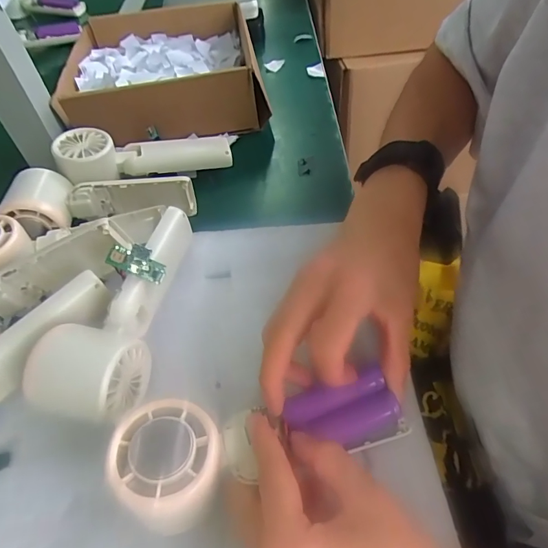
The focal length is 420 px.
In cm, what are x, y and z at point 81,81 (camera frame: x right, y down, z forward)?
(-21.8, -21.8, 48.4)

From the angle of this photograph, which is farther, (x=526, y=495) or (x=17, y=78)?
(x=17, y=78)

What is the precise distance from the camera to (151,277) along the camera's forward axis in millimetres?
294

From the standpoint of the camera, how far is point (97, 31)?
1.796 ft

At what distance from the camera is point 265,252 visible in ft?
1.199

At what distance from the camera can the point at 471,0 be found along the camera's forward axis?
0.328 meters

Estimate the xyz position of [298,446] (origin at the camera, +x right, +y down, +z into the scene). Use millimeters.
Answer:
(13, 88, 218)

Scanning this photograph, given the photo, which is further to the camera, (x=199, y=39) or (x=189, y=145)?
(x=199, y=39)

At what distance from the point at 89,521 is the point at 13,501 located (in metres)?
0.050

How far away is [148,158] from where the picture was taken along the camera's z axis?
41.6 cm

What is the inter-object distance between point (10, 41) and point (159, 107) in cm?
13.6

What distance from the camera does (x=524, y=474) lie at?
0.261 m

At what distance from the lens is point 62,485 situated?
256 mm

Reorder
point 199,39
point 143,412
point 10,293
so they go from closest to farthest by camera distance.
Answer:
point 143,412
point 10,293
point 199,39

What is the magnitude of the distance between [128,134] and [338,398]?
365mm

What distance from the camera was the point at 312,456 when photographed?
0.211 metres

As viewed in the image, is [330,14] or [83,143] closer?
[83,143]

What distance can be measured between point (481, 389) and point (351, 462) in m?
0.137

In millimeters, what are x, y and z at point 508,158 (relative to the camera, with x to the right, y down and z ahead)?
(155, -76, 275)

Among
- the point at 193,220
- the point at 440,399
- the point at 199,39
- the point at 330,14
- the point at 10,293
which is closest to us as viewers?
the point at 10,293

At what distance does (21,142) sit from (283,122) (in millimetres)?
276

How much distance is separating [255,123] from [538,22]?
0.967ft

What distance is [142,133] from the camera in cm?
46.3
